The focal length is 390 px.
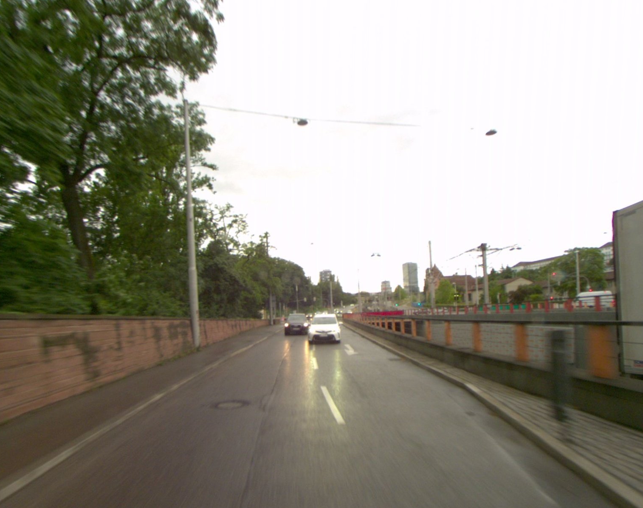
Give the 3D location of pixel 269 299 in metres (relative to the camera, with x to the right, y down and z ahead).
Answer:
(-6.80, 5.84, 48.27)

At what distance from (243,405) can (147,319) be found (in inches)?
337

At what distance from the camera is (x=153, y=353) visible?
11.6 metres

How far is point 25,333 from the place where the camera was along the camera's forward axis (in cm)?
584

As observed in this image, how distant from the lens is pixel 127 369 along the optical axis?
947 centimetres

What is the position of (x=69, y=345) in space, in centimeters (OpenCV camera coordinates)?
(-506, 179, 707)

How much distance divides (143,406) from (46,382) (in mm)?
1690

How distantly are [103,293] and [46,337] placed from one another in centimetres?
565

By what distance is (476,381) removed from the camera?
861cm

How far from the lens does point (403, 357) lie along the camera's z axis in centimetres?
1341

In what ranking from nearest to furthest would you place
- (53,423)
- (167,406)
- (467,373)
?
(53,423), (167,406), (467,373)

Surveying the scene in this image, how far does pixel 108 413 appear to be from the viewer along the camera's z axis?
6039mm

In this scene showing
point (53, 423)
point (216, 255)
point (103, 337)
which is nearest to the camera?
point (53, 423)

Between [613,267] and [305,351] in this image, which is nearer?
[613,267]

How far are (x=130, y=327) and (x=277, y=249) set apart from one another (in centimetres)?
2965

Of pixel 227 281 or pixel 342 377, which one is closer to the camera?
pixel 342 377

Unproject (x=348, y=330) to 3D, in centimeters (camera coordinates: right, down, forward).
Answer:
(207, 657, 3267)

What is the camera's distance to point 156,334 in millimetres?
12220

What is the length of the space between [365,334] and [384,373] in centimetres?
1536

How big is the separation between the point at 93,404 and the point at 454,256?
44.0 m

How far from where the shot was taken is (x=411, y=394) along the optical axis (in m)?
7.98

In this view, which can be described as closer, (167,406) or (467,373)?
(167,406)

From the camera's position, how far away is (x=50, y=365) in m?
6.31
